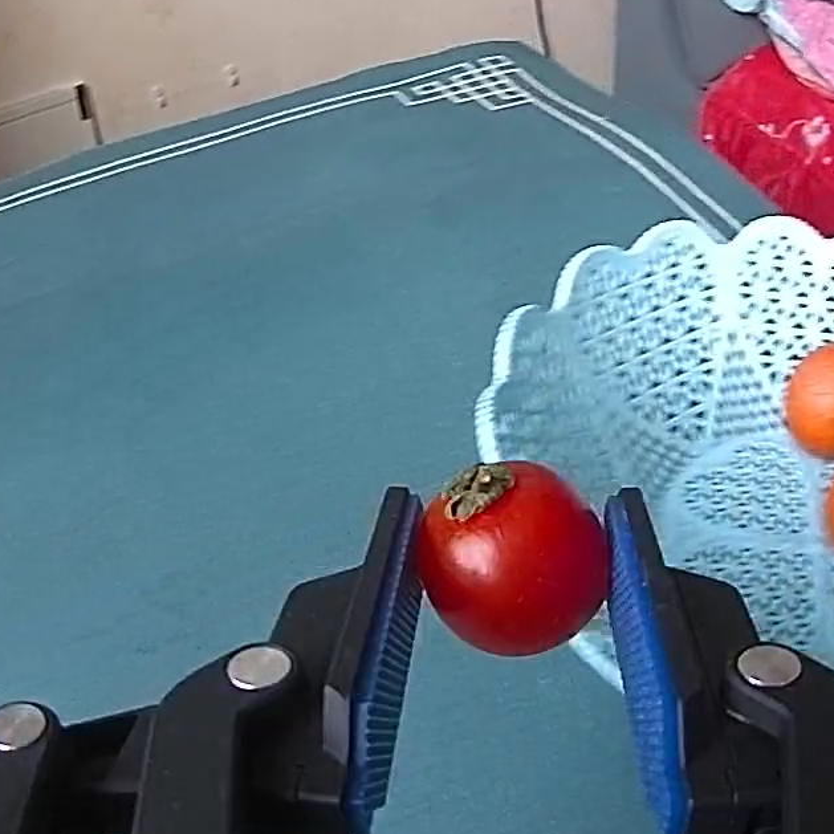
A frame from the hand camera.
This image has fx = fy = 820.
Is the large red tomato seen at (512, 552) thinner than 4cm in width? Yep.
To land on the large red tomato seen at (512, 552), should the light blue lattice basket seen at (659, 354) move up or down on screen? Down.
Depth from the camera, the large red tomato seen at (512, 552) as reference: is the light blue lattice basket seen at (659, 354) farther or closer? Farther.
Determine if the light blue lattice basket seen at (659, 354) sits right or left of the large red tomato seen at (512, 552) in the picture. Right.
